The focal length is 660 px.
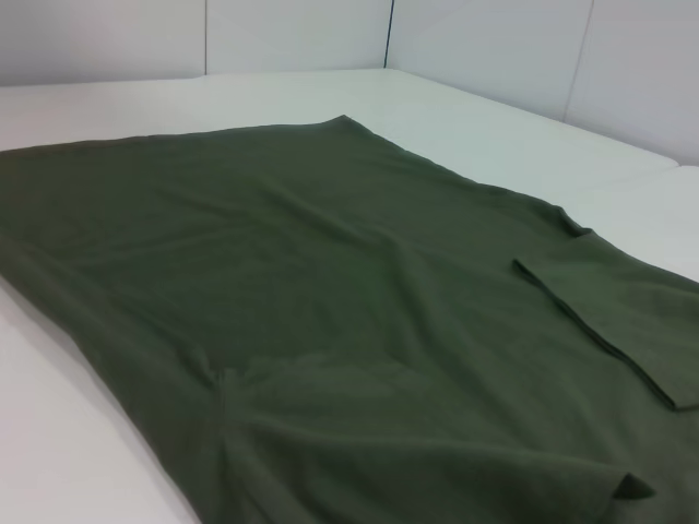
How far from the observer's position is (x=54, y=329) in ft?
1.296

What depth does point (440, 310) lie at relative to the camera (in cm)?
45.6

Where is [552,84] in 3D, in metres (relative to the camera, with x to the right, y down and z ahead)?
(0.323, -0.280, 1.032)

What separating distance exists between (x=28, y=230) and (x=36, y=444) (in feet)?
0.793

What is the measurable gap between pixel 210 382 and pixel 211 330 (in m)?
0.055

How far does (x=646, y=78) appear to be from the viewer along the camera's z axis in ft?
3.023

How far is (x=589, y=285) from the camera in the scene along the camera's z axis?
0.511 meters

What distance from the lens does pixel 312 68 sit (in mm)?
1159

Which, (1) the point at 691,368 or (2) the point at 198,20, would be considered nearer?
(1) the point at 691,368

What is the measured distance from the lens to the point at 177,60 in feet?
3.262

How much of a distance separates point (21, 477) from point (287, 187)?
0.402 m

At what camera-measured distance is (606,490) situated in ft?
0.968

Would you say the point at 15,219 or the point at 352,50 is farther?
the point at 352,50

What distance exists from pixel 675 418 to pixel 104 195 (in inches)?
18.27

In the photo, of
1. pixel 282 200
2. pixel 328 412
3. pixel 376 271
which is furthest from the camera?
pixel 282 200

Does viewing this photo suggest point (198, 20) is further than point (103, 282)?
Yes

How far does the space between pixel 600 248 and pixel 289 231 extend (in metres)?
0.263

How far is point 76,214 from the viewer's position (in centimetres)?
54.0

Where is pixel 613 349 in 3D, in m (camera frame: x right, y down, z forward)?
(0.176, 0.054, 0.437)

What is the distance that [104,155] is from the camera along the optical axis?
665mm

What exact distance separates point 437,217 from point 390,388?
10.68 inches

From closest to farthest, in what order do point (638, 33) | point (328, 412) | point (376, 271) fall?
1. point (328, 412)
2. point (376, 271)
3. point (638, 33)

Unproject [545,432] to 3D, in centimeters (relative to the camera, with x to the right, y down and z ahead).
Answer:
(10.7, 8.8, 35.3)
